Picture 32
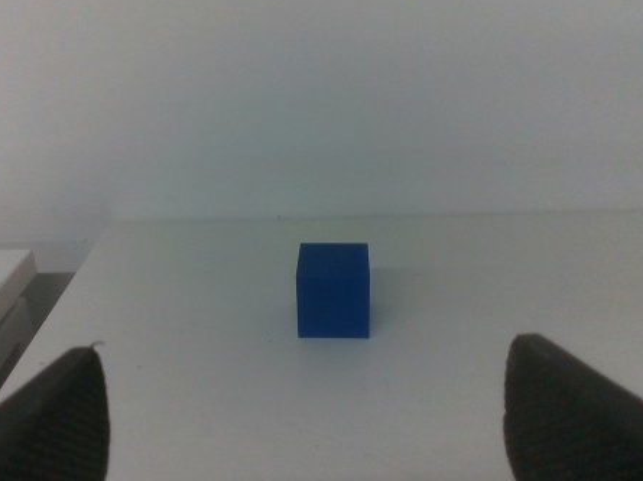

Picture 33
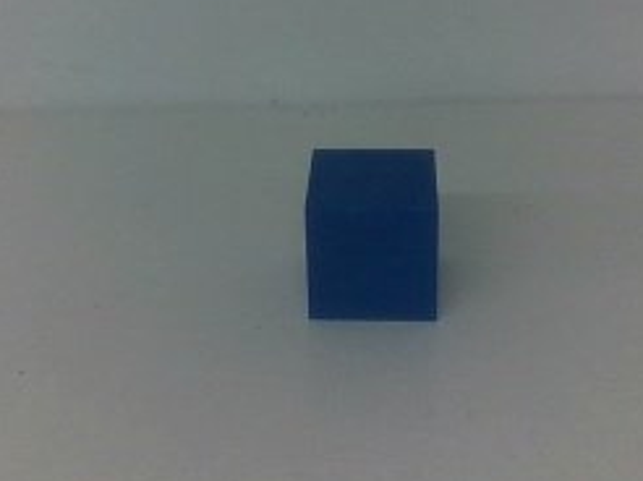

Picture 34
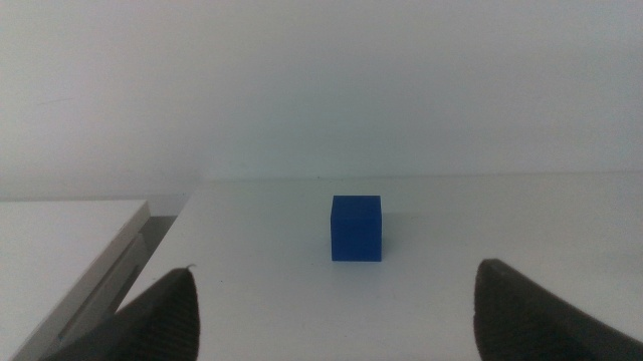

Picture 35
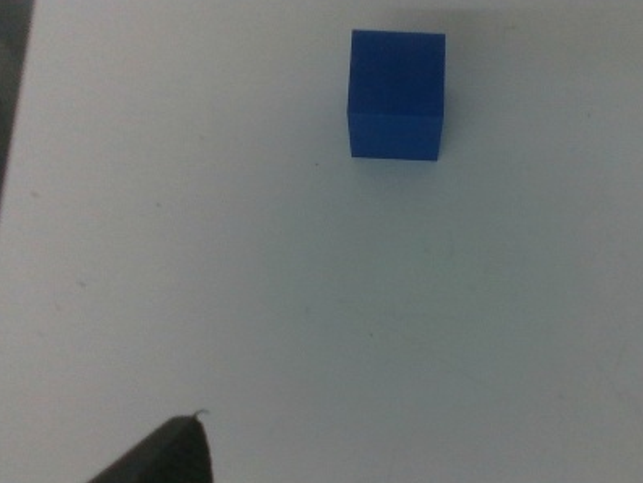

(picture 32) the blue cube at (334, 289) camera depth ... 436 millimetres
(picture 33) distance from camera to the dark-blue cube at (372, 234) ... 436 millimetres
